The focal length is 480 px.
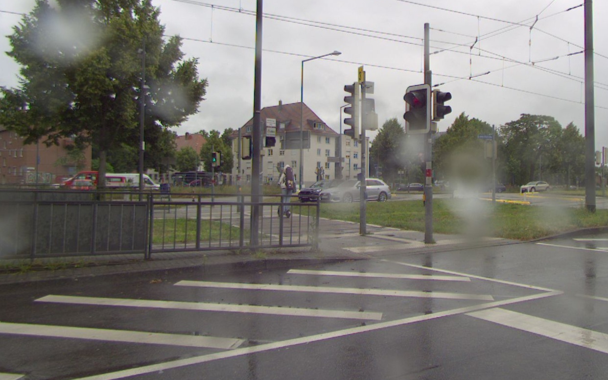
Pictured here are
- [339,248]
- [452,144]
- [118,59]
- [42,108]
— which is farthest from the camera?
[452,144]

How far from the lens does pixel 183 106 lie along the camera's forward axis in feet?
101

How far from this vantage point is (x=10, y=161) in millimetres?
80308

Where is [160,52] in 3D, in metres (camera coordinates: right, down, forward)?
(-8.63, -8.06, 30.00)

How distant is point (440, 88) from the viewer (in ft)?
31.6

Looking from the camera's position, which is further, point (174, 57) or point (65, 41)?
point (174, 57)

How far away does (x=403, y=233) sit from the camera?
11.1 meters

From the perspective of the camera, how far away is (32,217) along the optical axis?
22.3 ft

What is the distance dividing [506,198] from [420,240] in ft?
56.0

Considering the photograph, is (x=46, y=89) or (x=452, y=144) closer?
(x=46, y=89)

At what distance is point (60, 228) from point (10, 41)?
86.3ft

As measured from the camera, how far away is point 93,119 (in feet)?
93.4

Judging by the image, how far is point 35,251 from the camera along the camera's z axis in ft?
22.0

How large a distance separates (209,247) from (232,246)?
1.55ft

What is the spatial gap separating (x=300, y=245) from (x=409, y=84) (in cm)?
392

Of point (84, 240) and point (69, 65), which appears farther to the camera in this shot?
point (69, 65)

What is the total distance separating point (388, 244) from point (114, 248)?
4.88 meters

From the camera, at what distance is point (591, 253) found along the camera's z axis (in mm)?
8106

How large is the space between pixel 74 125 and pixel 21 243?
24.2 metres

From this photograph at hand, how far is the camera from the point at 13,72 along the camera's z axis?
26807mm

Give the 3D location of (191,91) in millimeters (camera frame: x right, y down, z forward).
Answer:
(-6710, -5709, 29488)

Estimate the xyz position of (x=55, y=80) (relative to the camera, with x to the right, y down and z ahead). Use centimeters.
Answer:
(-1404, -602, 2864)

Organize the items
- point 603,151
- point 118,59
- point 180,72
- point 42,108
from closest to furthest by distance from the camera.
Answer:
point 118,59
point 42,108
point 180,72
point 603,151
